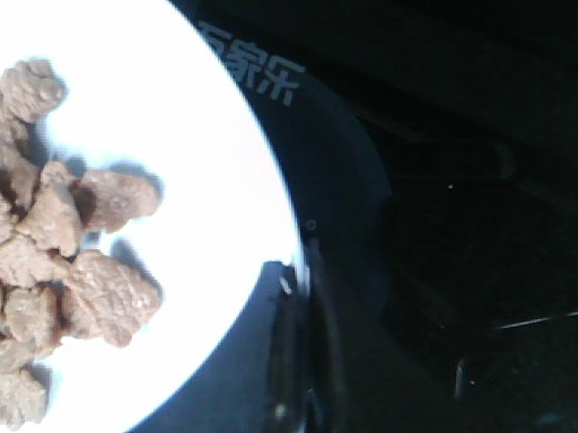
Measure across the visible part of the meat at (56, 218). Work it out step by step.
Physical size ≈ 1.7 cm
Edges: (41, 250), (69, 192)
Apparent size = √((69 - 41)² + (250 - 192)²) = 64 px
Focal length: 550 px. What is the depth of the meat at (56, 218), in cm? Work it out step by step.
Distance from the camera = focal length × physical size / apparent size = 550 × 1.7 / 64 = 14.6 cm
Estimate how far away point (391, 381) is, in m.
0.07
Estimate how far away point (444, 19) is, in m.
0.18
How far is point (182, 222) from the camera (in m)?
0.14
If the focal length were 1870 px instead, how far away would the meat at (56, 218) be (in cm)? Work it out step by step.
Distance from the camera = focal length × physical size / apparent size = 1870 × 1.7 / 64 = 49.7 cm
